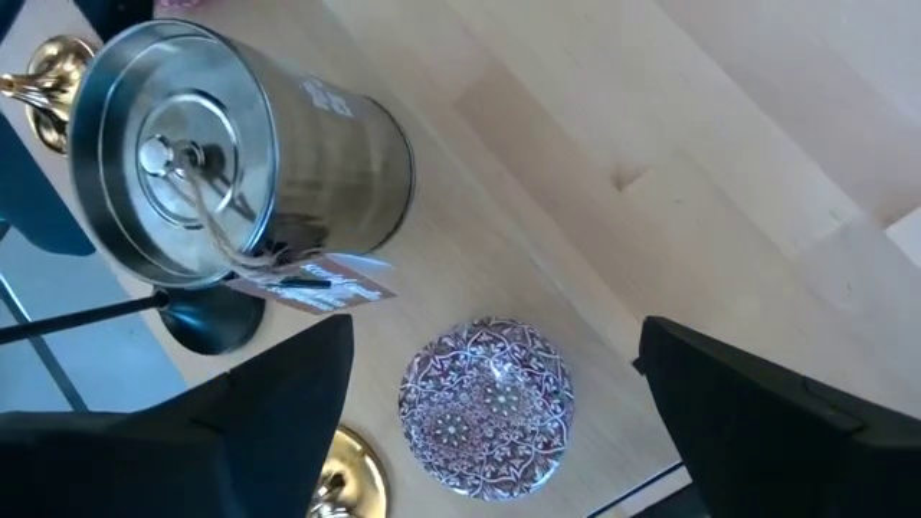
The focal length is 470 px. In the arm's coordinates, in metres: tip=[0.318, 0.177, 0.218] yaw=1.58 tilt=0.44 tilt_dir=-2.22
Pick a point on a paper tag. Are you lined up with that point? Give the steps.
Paper tag: at (311, 281)
Spot straight below the gripper: (559, 283)
Offset right in the image ≈ -0.066 m
Offset up in the image ≈ 0.008 m
Image right, in the arm's axes = (cos(yaw), sin(yaw)) = (cos(1.58), sin(1.58)) = (-0.009, 1.000)
Image up, in the arm's axes = (-sin(yaw), cos(yaw)) = (-1.000, -0.009)
Move = offset right × image right + offset up × image up = -0.066 × (-0.009, 1.000) + 0.008 × (-1.000, -0.009) = (-0.007, -0.066) m
Target = tip + move = (0.318, 0.177) + (-0.007, -0.066) = (0.311, 0.111) m
Distance to move = √((-0.007)² + (-0.066)²) = 0.066 m
Lined up (within 0.02 m)? 0.066 ≥ 0.02, so no
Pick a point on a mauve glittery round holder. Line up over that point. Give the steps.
Mauve glittery round holder: at (487, 392)
Spot straight below the gripper: (559, 283)
Offset right in the image ≈ -0.017 m
Offset up in the image ≈ -0.033 m
Image right, in the arm's axes = (cos(yaw), sin(yaw)) = (cos(1.58), sin(1.58)) = (-0.009, 1.000)
Image up, in the arm's axes = (-sin(yaw), cos(yaw)) = (-1.000, -0.009)
Move = offset right × image right + offset up × image up = -0.017 × (-0.009, 1.000) + (-0.033) × (-1.000, -0.009) = (0.033, -0.017) m
Target = tip + move = (0.318, 0.177) + (0.033, -0.017) = (0.351, 0.160) m
Distance to move = √(0.033² + (-0.017)²) = 0.037 m
Lined up before moving (within 0.02 m)? 0.037 ≥ 0.02, so no
